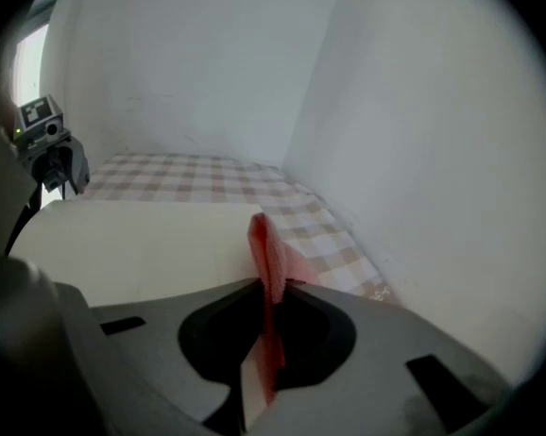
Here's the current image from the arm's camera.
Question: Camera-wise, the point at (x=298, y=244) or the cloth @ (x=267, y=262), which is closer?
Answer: The cloth @ (x=267, y=262).

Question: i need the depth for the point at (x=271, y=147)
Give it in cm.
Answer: 57.5 cm.

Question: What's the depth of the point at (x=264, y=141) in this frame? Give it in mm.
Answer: 546 mm.

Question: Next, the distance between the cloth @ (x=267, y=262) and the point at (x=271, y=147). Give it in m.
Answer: 0.580 m.

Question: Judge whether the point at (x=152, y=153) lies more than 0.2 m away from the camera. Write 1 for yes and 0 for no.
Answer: 1

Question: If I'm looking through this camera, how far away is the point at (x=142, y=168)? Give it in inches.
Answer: 11.9 in.

